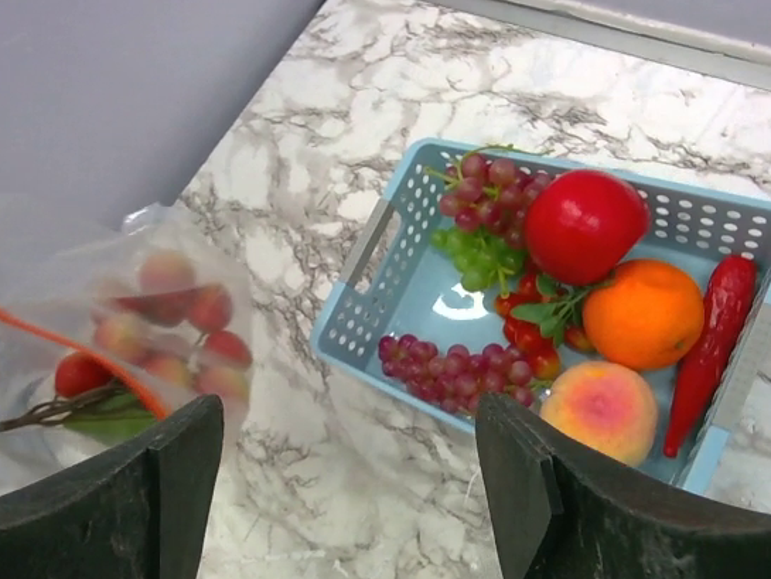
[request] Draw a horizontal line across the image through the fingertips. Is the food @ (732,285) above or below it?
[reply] Above
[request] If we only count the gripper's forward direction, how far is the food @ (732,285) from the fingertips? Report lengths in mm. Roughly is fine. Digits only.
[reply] 186
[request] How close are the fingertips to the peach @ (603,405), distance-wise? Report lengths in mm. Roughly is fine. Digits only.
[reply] 258
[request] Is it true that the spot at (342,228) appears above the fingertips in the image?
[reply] Yes
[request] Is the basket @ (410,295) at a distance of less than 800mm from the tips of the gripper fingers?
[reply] Yes
